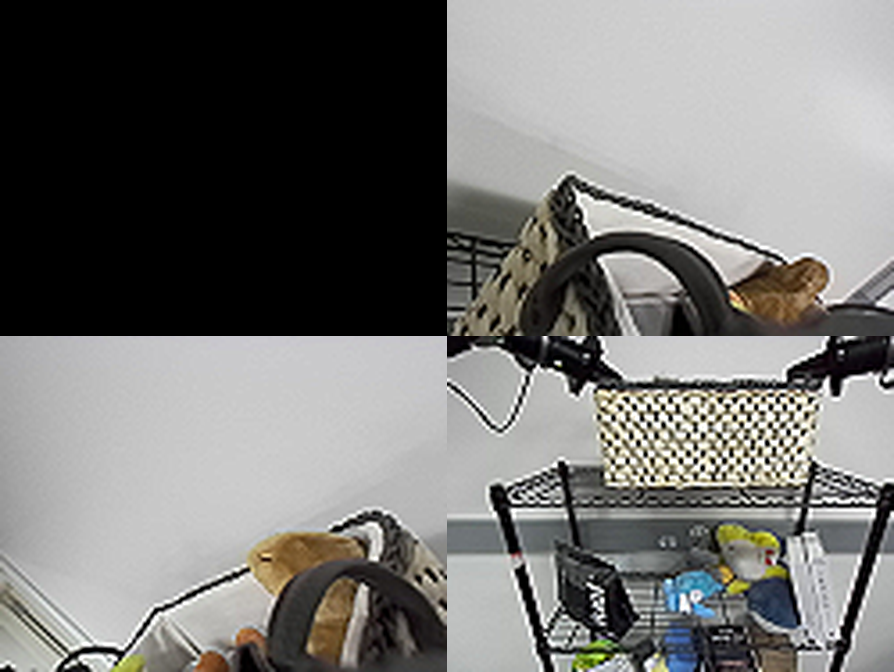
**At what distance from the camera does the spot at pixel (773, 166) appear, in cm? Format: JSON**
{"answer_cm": 56.9}

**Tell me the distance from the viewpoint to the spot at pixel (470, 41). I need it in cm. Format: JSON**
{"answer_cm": 25.9}

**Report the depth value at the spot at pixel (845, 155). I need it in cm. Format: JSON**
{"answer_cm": 65.7}

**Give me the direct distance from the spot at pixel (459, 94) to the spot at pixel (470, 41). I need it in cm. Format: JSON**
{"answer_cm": 5.0}

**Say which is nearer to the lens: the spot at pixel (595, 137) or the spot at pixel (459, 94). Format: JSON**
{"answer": "spot at pixel (459, 94)"}

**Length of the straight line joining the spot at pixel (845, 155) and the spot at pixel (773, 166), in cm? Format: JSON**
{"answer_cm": 18.4}

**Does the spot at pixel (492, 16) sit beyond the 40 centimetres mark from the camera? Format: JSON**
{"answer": false}

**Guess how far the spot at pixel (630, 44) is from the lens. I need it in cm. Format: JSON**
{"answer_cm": 33.0}

